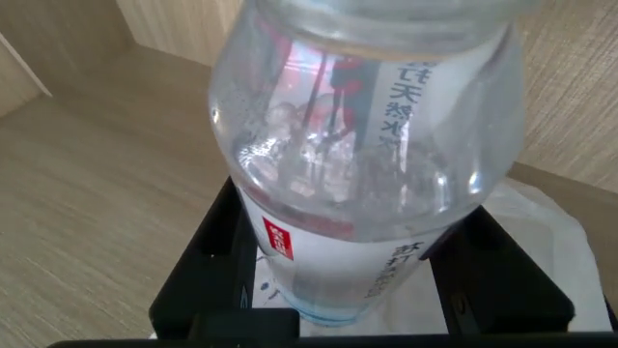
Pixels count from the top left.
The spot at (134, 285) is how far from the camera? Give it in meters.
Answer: 0.256m.
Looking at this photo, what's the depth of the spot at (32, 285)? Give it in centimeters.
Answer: Depth: 25.8cm.
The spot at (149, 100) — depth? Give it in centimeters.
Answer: The depth is 39.2cm.
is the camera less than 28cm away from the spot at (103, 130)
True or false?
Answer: false
